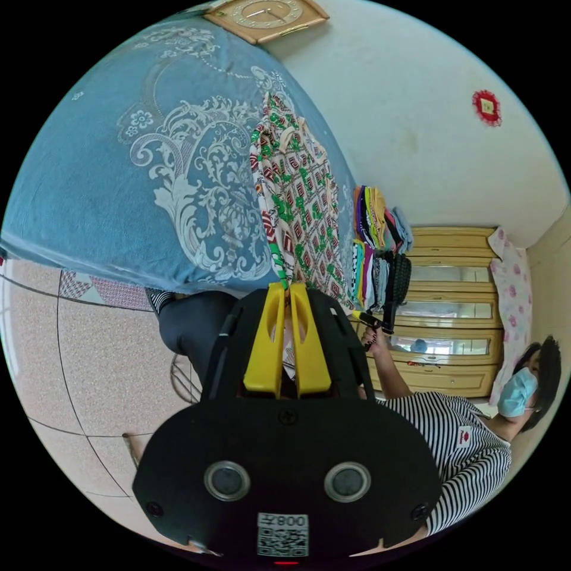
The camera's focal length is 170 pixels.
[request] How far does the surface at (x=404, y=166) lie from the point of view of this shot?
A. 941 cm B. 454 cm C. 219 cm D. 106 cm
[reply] D
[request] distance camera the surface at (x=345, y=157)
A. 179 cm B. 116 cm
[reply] B
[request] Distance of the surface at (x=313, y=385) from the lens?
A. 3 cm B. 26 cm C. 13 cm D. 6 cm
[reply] D
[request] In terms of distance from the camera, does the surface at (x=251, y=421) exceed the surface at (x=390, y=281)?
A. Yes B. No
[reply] B
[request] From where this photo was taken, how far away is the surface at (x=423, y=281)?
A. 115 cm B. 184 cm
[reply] B
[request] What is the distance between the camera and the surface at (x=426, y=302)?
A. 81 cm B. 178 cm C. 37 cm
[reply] B
